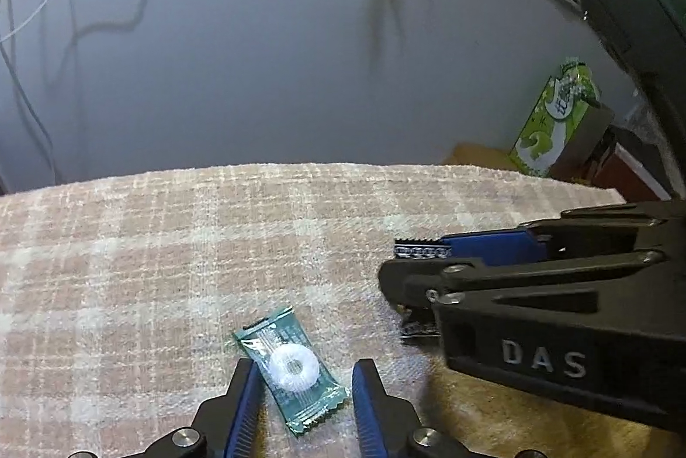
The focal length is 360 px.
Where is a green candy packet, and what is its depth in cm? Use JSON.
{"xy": [305, 391], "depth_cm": 12.4}
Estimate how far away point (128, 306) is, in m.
0.136
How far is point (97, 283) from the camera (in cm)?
13.9
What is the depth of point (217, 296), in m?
0.145
